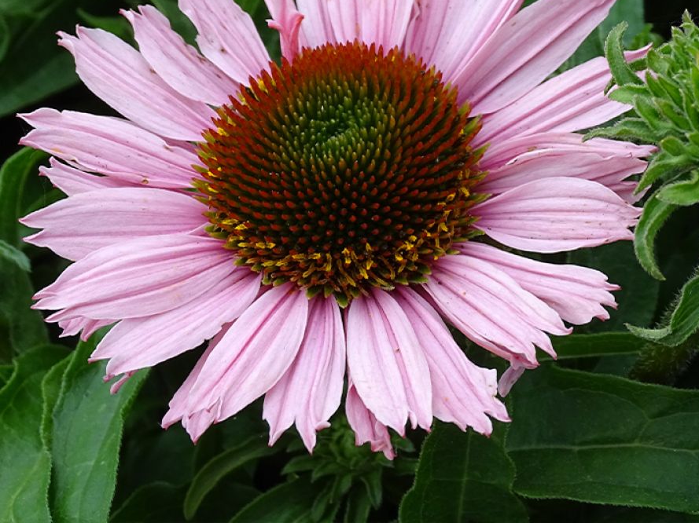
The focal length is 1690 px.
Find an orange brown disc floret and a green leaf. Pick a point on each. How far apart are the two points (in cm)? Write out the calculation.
Orange brown disc floret: at (340, 170), depth ≈ 21.9 cm
Green leaf: at (630, 440), depth ≈ 21.6 cm
Difference in the image plane ≈ 5.1 cm
Depth difference = 21.9 - 21.6 = 0.3 cm
Total distance = √(difference in the image plane² + depth difference²) = √(5.1² + 0.3²) = 5.1 cm
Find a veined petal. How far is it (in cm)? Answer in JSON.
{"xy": [138, 277], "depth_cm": 20.6}
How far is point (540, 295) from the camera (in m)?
0.203
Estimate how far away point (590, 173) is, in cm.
21.0
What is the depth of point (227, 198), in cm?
22.1
